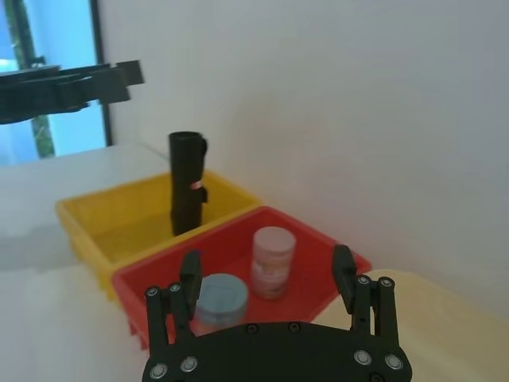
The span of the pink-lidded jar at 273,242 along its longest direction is eighty-seven millimetres.
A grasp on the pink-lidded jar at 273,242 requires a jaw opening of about forty-five millimetres.
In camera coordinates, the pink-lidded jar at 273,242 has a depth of three hundred sixty-four millimetres.
